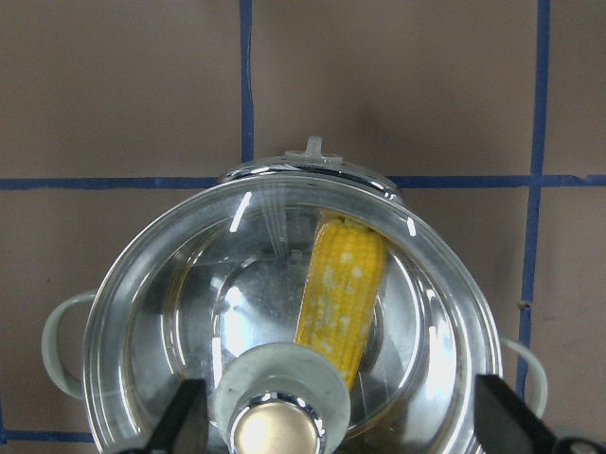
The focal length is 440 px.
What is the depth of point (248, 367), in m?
0.218
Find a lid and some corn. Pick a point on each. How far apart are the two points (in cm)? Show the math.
Lid: at (206, 286), depth ≈ 34.7 cm
Corn: at (347, 254), depth ≈ 28.6 cm
Difference in the image plane ≈ 11.0 cm
Depth difference = 34.7 − 28.6 = 6.1 cm
Straight-line distance = √(difference in the image plane² + depth difference²) = √(11.0² + 6.1²) = 12.6 cm
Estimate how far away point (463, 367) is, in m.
0.265
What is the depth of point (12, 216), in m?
0.393
